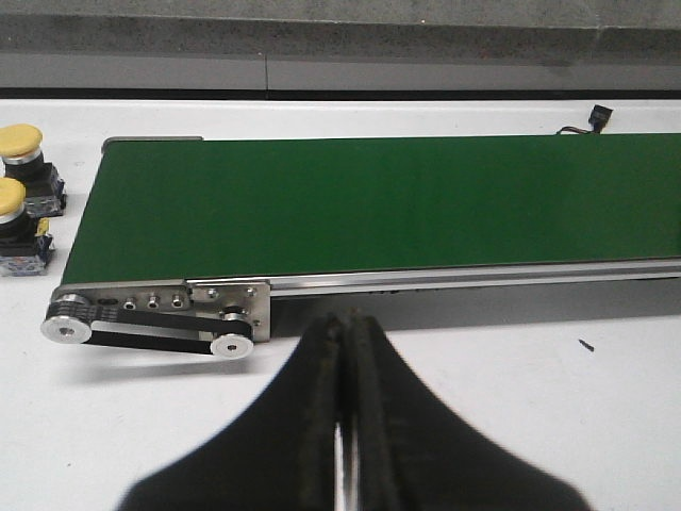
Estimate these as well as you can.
Q1. How far is the yellow button near [19, 138] from the end effector fingertips (centimeters)?
A1. 40.9 cm

